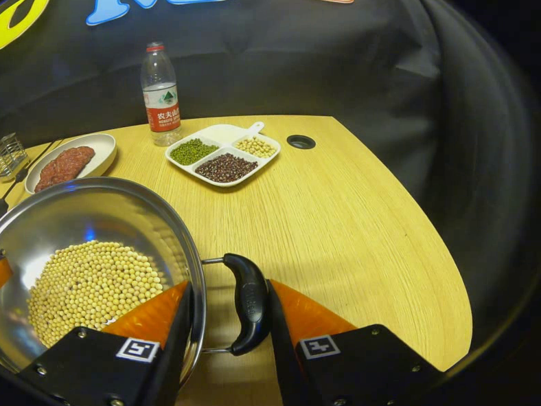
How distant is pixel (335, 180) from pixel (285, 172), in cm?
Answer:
7.8
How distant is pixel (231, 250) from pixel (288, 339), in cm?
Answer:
15.3
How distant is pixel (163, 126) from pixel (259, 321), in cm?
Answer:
37.5
